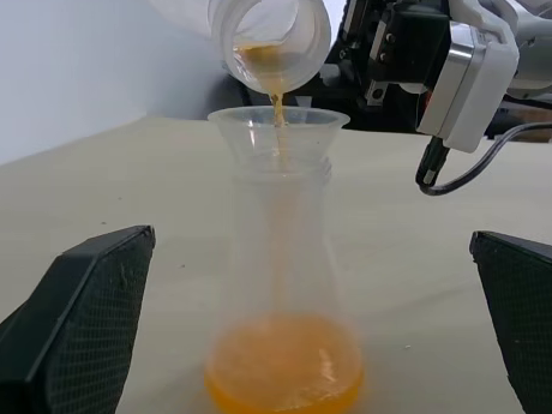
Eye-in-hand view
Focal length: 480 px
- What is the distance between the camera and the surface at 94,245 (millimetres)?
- 82 millimetres, roughly.
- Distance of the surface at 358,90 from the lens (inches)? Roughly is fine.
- Roughly 11 inches from the viewpoint.
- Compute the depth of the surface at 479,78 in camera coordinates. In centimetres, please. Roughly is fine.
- Close to 19 centimetres.
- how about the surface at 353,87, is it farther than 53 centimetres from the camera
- No.
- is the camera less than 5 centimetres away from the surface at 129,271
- No.
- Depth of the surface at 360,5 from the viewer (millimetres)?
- About 247 millimetres from the camera.
